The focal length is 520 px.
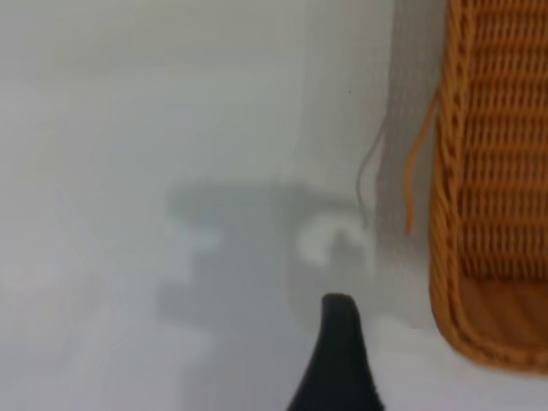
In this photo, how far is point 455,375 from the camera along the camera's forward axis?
367 mm

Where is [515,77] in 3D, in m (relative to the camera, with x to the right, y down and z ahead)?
(0.161, -0.092, 0.364)

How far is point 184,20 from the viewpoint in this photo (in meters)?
0.376

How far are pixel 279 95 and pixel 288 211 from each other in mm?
83

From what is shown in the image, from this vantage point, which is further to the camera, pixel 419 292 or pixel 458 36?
pixel 419 292

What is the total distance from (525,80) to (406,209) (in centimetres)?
11.9

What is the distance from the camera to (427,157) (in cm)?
37.3

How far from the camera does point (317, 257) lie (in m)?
0.369

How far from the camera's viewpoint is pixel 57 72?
1.224 feet

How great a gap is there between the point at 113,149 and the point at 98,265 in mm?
82

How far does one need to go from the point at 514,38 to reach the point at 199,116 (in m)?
0.223

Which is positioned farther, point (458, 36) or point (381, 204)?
point (381, 204)

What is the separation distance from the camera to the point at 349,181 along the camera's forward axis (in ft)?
1.219

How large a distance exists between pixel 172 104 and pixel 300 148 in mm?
96

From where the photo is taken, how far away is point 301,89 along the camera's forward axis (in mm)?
374

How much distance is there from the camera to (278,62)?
0.375 metres

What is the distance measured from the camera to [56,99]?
37.2cm

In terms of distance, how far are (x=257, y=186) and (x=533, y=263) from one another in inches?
7.65

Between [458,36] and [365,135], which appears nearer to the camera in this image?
[458,36]

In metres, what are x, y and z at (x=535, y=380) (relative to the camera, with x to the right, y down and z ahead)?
(0.177, 0.117, 0.367)

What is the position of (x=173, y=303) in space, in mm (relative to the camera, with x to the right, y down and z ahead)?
(-74, 64, 367)
